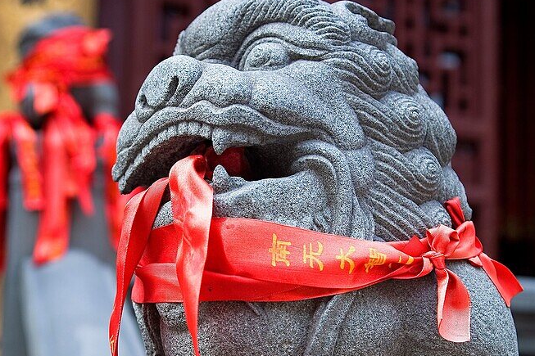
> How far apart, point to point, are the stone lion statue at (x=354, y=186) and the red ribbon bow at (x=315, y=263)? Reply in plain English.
approx 9.4 centimetres
